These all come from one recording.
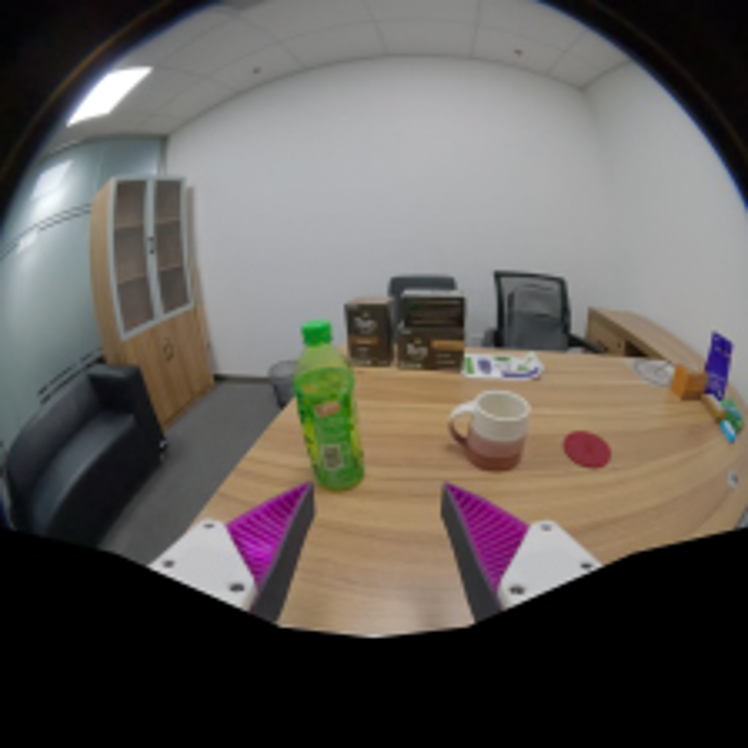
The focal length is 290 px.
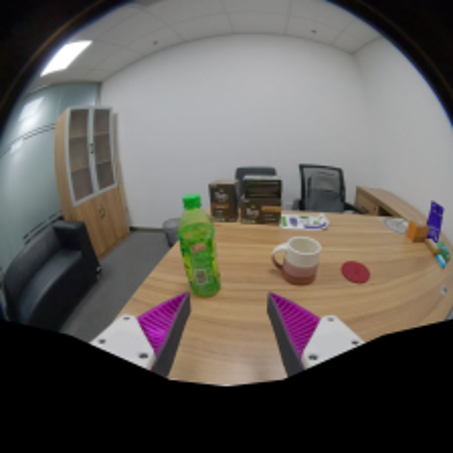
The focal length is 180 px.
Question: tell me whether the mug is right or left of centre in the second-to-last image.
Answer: Right.

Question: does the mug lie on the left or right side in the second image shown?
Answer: Right.

